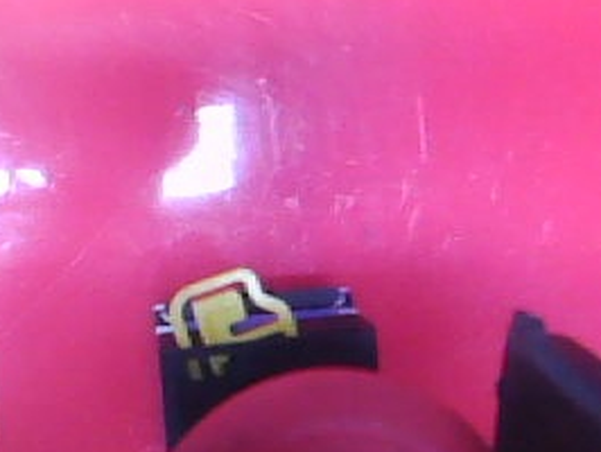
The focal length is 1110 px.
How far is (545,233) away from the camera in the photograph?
0.616ft

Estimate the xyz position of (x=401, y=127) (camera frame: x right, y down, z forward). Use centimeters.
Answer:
(1.6, -1.6, 18.2)

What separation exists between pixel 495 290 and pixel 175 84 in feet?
0.206

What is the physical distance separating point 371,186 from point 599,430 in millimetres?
88

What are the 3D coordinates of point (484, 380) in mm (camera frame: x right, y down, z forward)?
(30, 25, 187)

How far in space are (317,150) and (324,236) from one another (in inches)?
0.55

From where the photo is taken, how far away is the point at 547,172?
0.187m

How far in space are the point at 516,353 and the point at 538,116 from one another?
0.077 meters

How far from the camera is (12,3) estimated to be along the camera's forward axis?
17.0 cm

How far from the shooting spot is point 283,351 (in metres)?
0.143

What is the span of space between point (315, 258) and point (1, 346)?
5.2 cm

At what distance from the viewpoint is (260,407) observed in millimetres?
109

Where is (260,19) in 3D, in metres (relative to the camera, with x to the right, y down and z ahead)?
(-0.006, -0.033, 0.177)

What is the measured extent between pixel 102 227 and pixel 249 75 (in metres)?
0.034

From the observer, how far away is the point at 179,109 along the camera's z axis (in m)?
0.175

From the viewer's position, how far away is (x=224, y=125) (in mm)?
177

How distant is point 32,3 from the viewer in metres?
0.170

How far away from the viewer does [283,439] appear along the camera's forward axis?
0.106 m
